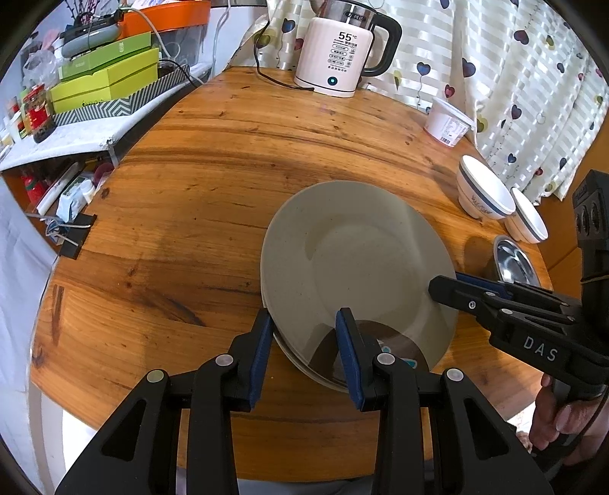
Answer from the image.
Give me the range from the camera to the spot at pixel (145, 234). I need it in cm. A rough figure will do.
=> 17 centimetres
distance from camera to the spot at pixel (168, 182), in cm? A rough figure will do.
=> 20 centimetres
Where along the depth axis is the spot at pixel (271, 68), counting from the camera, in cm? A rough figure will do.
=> 49 centimetres
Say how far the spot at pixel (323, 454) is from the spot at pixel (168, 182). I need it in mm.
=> 266 millimetres
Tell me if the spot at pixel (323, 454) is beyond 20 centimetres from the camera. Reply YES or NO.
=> NO
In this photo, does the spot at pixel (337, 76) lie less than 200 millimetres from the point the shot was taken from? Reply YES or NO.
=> NO
